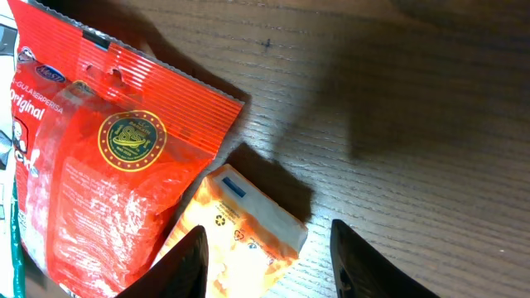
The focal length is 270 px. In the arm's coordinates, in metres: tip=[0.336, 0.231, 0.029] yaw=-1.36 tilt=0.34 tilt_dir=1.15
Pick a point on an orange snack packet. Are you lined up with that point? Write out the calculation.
Orange snack packet: at (257, 235)
Going straight down, the gripper lands at: (275, 220)
Error right in the picture ≈ -0.006 m
Error up in the picture ≈ -0.003 m
Picture right, in the arm's axes = (cos(yaw), sin(yaw)) = (cos(-1.36), sin(-1.36)) = (0.209, -0.978)
Picture up, in the arm's axes = (-sin(yaw), cos(yaw)) = (0.978, 0.209)
Move = error right * picture right + error up * picture up = -0.006 * (0.209, -0.978) + (-0.003) * (0.978, 0.209) = (-0.004, 0.005) m
New position = tip + move = (0.336, 0.231) + (-0.004, 0.005) = (0.332, 0.236) m
Distance to move = sqrt((-0.004)^2 + 0.005^2) = 0.006 m
Lined up (within 0.02 m)? 0.006 < 0.02, so yes
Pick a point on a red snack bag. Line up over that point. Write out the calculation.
Red snack bag: at (118, 139)
Going straight down, the gripper lands at: (275, 220)
Error right in the picture ≈ -0.067 m
Error up in the picture ≈ 0.033 m
Picture right, in the arm's axes = (cos(yaw), sin(yaw)) = (cos(-1.36), sin(-1.36)) = (0.209, -0.978)
Picture up, in the arm's axes = (-sin(yaw), cos(yaw)) = (0.978, 0.209)
Move = error right * picture right + error up * picture up = -0.067 * (0.209, -0.978) + 0.033 * (0.978, 0.209) = (0.018, 0.072) m
New position = tip + move = (0.336, 0.231) + (0.018, 0.072) = (0.354, 0.303) m
Distance to move = sqrt(0.018^2 + 0.072^2) = 0.074 m
Already lined up (within 0.02 m)? 0.074 >= 0.02, so no
